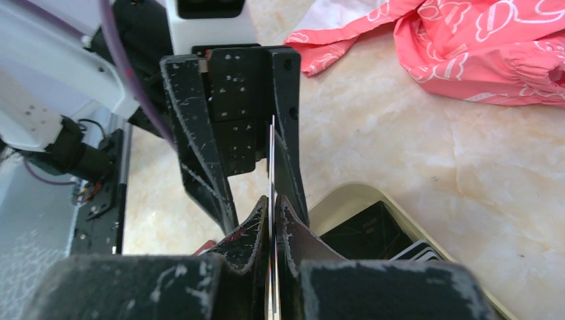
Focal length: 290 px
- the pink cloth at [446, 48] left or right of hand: right
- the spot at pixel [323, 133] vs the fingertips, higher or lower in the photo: higher
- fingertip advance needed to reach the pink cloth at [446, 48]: 193 mm
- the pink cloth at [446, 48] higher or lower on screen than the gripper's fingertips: higher
